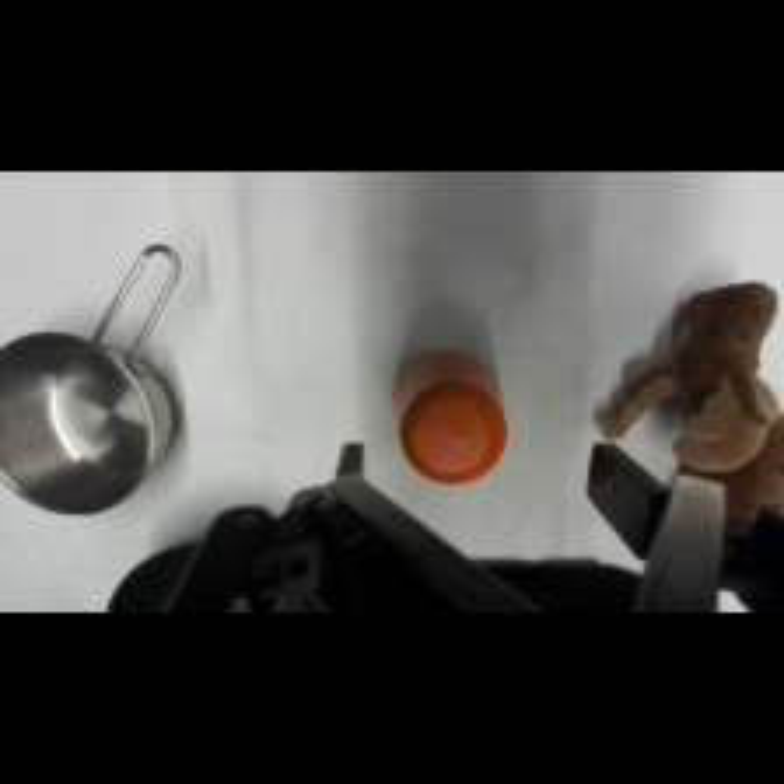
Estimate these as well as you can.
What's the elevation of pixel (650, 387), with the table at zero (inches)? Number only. 1.0
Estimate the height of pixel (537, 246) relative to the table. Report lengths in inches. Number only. 0.0
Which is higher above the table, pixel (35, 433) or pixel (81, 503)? pixel (81, 503)
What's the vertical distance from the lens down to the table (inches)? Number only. 12.8
